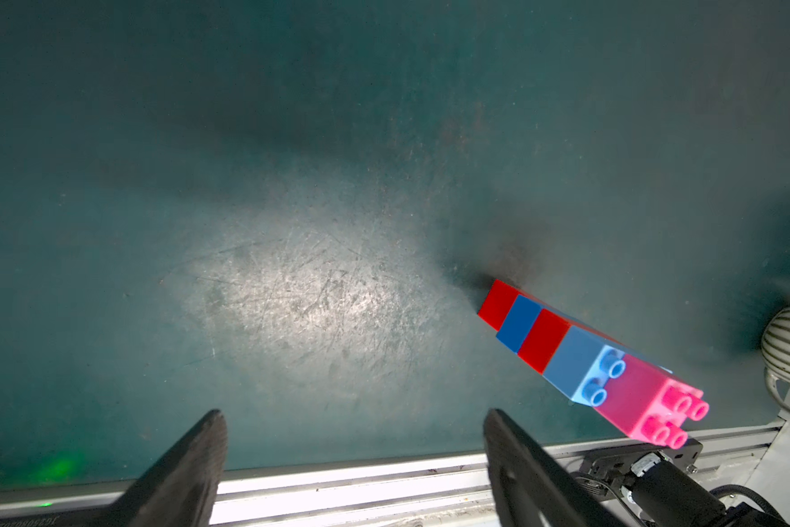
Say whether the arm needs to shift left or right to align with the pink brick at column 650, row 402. right
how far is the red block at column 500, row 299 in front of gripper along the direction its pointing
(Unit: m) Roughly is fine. about 0.13 meters
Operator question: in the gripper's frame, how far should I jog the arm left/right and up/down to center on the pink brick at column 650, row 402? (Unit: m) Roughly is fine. 0.13 meters to the right / 0.03 meters down
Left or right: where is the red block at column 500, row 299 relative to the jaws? right
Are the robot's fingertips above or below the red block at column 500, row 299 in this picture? below
